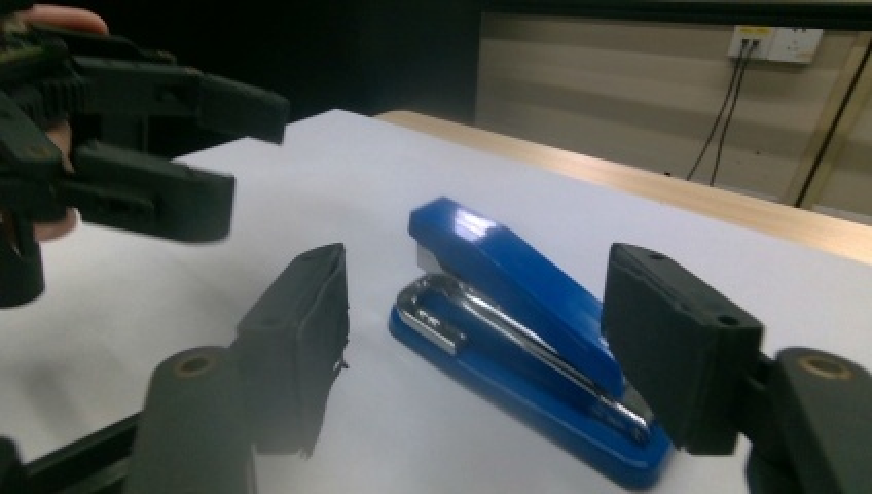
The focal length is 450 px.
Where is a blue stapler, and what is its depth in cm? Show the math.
Pixel: (494, 315)
Opposite edges: (496, 403), (575, 285)
Apparent span = √((575 - 496)² + (403 - 285)²) = 142 px
True span ≈ 5.8 cm
Distance from the camera = focal length × true span / apparent span = 450 × 5.8 / 142 = 18.4 cm
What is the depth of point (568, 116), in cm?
144.5
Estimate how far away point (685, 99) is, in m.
1.214
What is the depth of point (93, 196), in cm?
12.1
